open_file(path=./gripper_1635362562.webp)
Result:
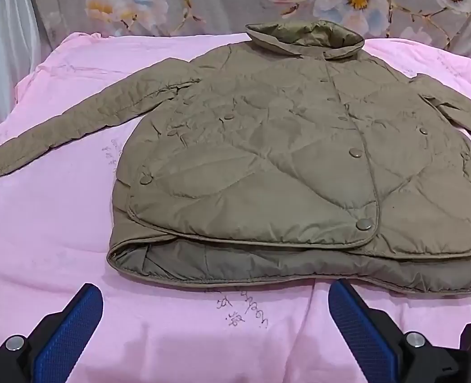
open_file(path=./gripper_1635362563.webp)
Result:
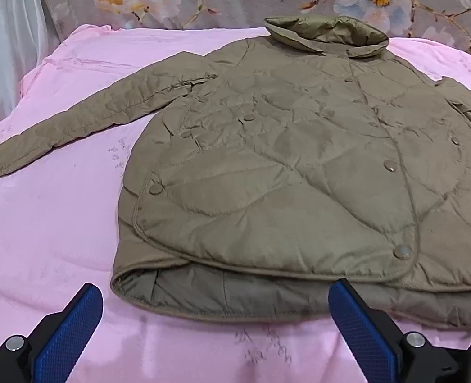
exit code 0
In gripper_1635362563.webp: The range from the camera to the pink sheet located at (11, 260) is 21.8 cm.
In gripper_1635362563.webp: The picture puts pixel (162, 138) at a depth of 31.8 cm.
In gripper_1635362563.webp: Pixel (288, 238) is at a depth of 18.0 cm.
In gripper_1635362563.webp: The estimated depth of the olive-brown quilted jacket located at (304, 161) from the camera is 23.0 cm.
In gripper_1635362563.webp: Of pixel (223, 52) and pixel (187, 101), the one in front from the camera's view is pixel (187, 101).
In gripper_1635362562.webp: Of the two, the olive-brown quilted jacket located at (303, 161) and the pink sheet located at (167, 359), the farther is the olive-brown quilted jacket.
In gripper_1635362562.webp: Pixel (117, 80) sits 54.7 cm from the camera.
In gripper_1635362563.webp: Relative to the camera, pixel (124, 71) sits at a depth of 52.6 cm.
